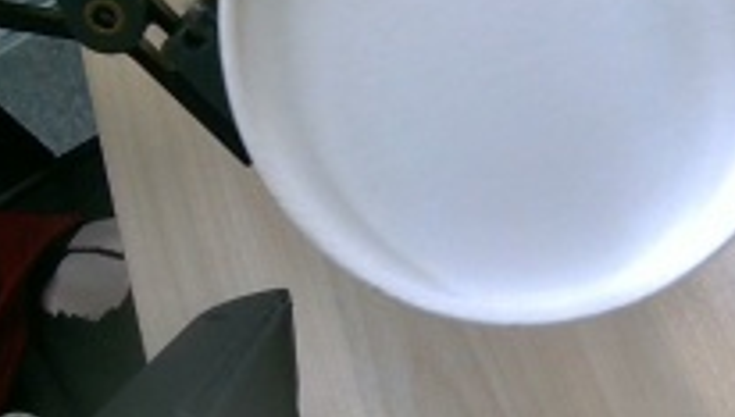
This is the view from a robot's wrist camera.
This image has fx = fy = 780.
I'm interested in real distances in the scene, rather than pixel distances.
**Question:** Can you estimate how far the spot at (208, 112) is from the spot at (536, 358)?
**Answer:** It's about 9.9 cm.

**Question:** Compare the spot at (622, 340) with the spot at (355, 326): which one is closer to the camera?
**Answer:** It's the spot at (622, 340).

**Question:** does the camera sit more than 3 cm from the spot at (444, 172)
**Answer:** yes

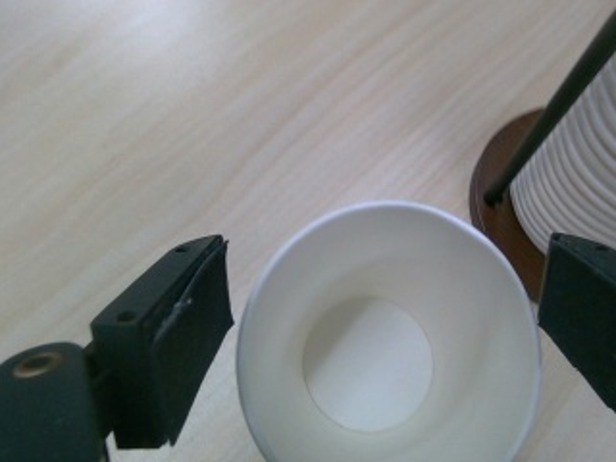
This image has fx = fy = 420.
**Question:** Can you estimate how far the spot at (181, 357) is from the spot at (432, 77)?
**Answer:** It's about 20.1 cm.

**Question:** does the camera sit more than 50 cm from the spot at (432, 77)
**Answer:** no

